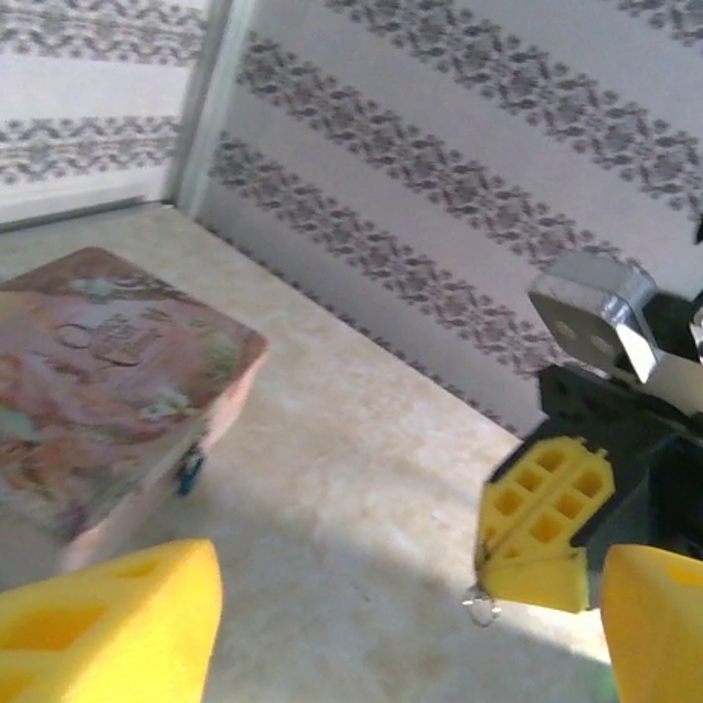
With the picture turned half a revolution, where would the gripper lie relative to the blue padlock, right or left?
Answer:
Left
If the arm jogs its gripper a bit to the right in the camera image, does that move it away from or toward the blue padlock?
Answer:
Away from
